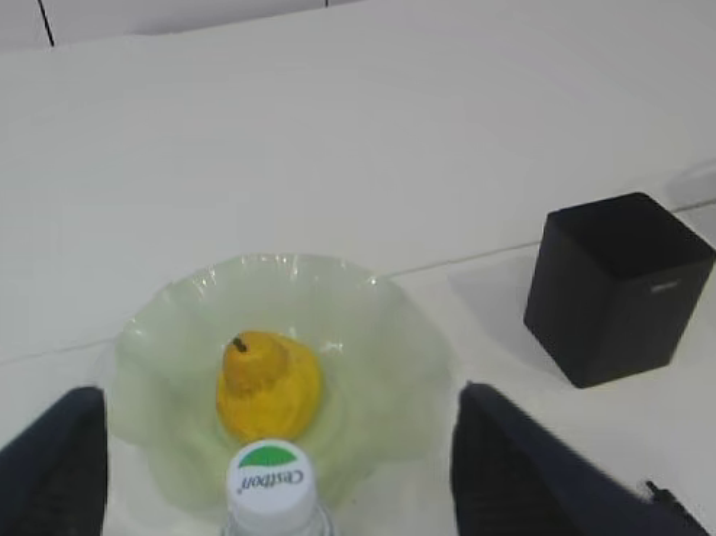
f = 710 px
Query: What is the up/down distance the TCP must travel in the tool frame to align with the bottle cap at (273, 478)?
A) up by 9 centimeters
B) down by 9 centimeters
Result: B) down by 9 centimeters
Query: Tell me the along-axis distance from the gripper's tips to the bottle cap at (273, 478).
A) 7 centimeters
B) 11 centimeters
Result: B) 11 centimeters
